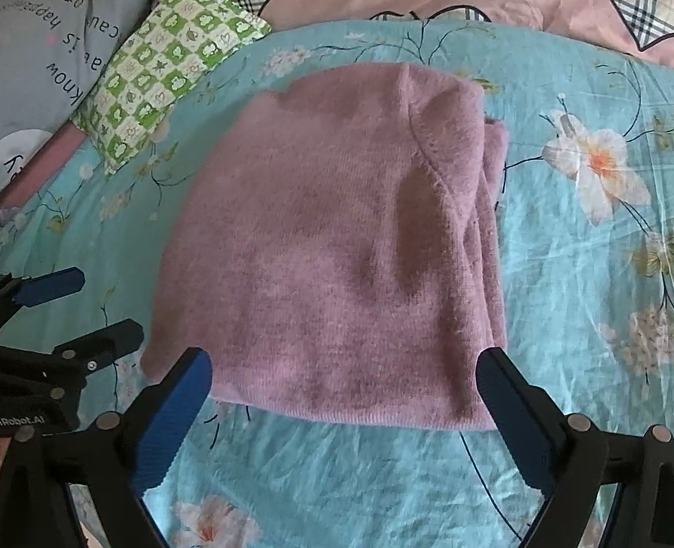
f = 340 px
Is point column 341, row 322 nearer than 20 centimetres to the camera or not?
Yes

Compare point column 479, row 11 with point column 494, row 118: which one is closer to the camera?
Point column 494, row 118

ok so point column 114, row 220 and point column 95, row 84, which one is further away from the camera in this shot
Point column 95, row 84

How much distance lies between point column 341, row 322 and point column 298, row 389, point to point? Round it.
4 centimetres

From this vantage point, how far off is point column 236, row 22? Round it.
43 centimetres

Tell me if point column 298, row 389 is nearer to the camera than 9 centimetres.
No

What's the distance between point column 95, row 84 and point column 494, row 118? Round it.
63 centimetres

